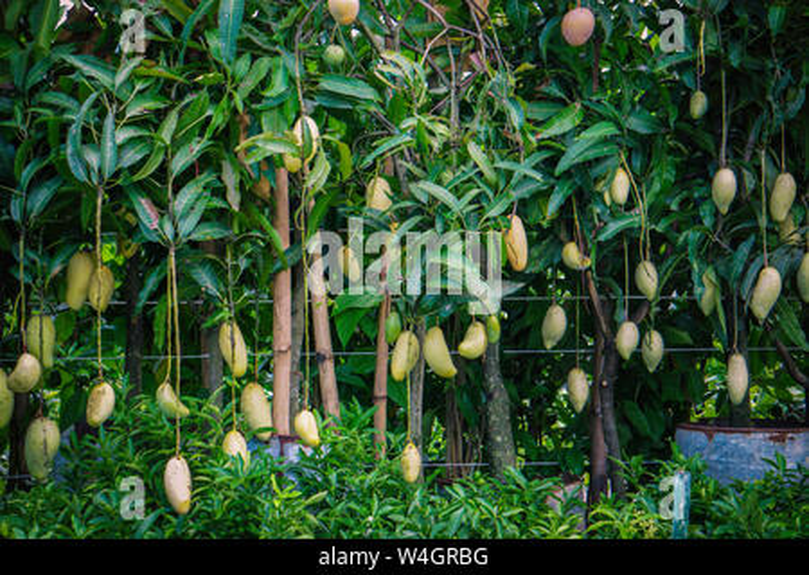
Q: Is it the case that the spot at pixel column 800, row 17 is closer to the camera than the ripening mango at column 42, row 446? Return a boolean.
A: False
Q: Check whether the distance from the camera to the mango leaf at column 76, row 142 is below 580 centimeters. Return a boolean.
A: True
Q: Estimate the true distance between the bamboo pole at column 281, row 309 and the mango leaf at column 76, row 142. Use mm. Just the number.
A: 592
